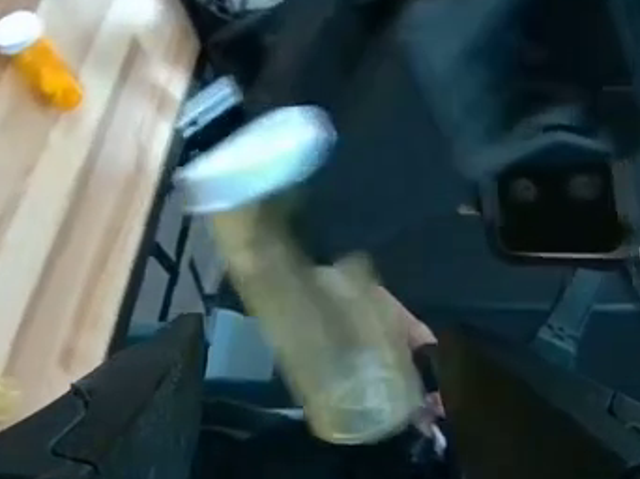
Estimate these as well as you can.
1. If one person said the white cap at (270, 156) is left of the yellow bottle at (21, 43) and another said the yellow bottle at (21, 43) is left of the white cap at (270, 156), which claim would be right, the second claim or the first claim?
the second claim
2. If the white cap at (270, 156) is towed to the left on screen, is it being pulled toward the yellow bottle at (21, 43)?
yes
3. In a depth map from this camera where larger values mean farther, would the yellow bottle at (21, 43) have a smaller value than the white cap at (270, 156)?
no
